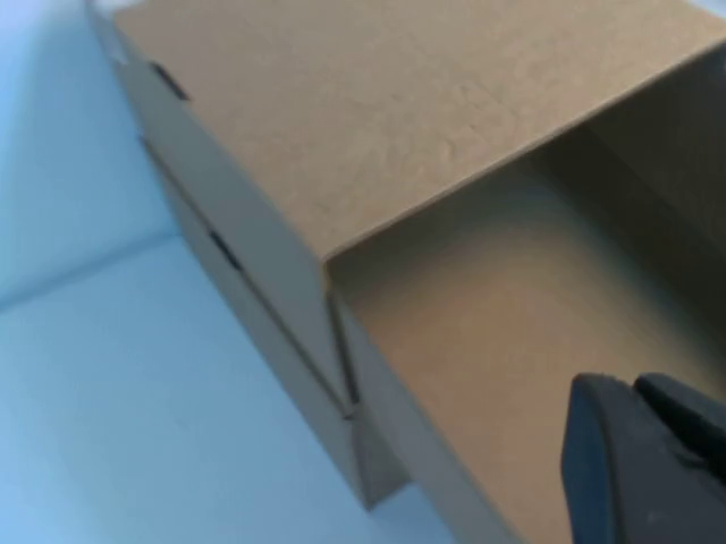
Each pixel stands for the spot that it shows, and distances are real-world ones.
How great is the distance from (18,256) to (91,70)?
19.4 cm

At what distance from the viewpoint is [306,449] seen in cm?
55.9

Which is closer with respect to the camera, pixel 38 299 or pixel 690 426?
pixel 690 426

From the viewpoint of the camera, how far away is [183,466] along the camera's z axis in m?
0.558

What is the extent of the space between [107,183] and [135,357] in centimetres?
16.0

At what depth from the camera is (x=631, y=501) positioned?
0.257 feet

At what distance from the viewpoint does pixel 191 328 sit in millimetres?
652

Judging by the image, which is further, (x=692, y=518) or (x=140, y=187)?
(x=140, y=187)

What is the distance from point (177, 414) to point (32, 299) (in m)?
0.213

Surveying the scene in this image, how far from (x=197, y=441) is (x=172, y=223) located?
0.712 feet

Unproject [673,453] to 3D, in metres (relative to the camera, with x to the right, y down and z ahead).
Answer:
(0.041, 0.022, 0.089)

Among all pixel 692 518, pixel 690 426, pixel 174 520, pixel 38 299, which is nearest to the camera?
pixel 692 518

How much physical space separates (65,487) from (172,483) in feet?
0.288

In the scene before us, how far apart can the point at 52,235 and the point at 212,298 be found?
0.153m

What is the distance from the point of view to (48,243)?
2.028ft

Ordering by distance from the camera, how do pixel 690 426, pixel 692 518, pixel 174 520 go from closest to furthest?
pixel 692 518 < pixel 690 426 < pixel 174 520

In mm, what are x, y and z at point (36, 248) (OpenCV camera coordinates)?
(-284, -29, 618)

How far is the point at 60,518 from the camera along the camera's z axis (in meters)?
0.538

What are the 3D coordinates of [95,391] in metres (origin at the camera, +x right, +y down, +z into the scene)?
(-0.231, 0.098, 0.614)

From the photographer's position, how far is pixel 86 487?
0.554 m

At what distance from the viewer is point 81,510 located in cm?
54.1

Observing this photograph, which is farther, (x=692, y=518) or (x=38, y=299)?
(x=38, y=299)

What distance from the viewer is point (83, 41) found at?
500mm
